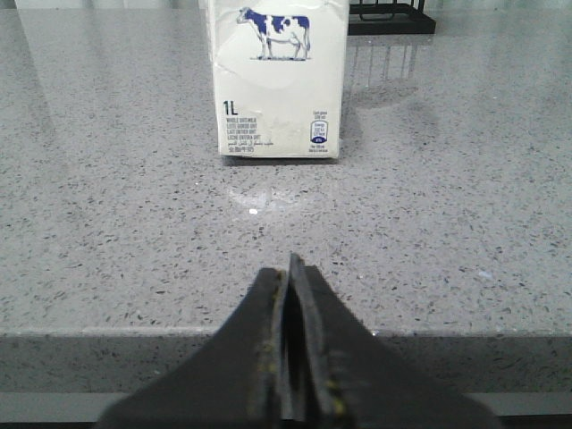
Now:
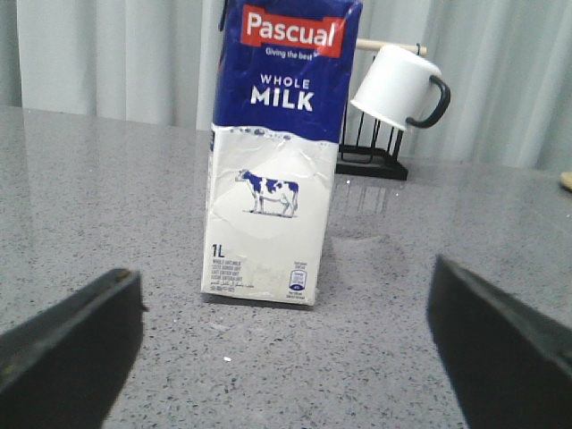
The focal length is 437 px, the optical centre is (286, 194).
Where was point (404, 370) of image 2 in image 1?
[437, 206]
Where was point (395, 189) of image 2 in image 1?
[422, 44]
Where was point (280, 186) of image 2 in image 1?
[288, 23]
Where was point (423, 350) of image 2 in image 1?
[457, 188]
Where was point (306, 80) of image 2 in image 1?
out of view
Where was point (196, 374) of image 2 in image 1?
[223, 226]
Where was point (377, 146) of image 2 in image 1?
[399, 1]
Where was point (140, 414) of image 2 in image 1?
[171, 263]
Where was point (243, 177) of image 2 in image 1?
[245, 17]
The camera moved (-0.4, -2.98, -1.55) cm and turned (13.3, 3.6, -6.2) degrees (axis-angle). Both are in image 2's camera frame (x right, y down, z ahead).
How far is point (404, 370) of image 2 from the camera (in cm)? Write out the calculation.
Match in image 1: (437, 206)
Lens distortion: small
Corrected for the turn = (437, 206) rotated by (-13.3, -3.6, 6.2) degrees = (404, 324)
Shift in y = 324 - 370 = -46 px
Pixels from centre = 324 - 194 = 130 px
Depth = (focal length * move down - pixels from centre * move ahead) / shift = (437 * (-2.98) - 130 * (-1.55)) / (-46) = (-1302.26 - (-201.5)) / (-46) = -1100.76 / (-46) = 23.9 cm
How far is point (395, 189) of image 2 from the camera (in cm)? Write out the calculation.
Match in image 1: (422, 44)
Lens distortion: small
Corrected for the turn = (422, 44) rotated by (-13.3, -3.6, 6.2) degrees = (396, 165)
Shift in y = 165 - 189 = -24 px
Pixels from centre = 165 - 194 = -29 px
Depth = (focal length * move down - pixels from centre * move ahead) / shift = (437 * (-2.98) - (-29) * (-1.55)) / (-24) = (-1302.26 - 44.95) / (-24) = -1347.21 / (-24) = 56.1 cm
